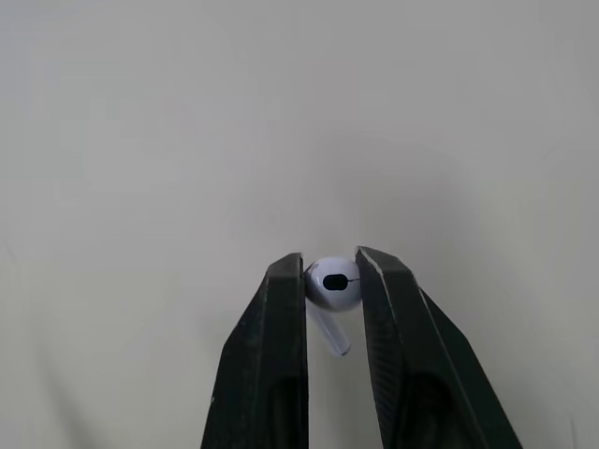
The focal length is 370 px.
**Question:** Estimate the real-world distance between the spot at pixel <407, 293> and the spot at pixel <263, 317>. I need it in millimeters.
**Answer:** 29 millimeters

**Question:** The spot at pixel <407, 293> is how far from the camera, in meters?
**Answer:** 0.072 meters

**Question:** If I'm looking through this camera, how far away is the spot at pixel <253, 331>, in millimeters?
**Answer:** 69 millimeters

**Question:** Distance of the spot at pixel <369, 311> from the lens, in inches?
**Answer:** 3.3 inches

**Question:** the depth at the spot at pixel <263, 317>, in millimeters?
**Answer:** 70 millimeters

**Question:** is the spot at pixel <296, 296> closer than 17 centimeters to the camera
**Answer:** Yes

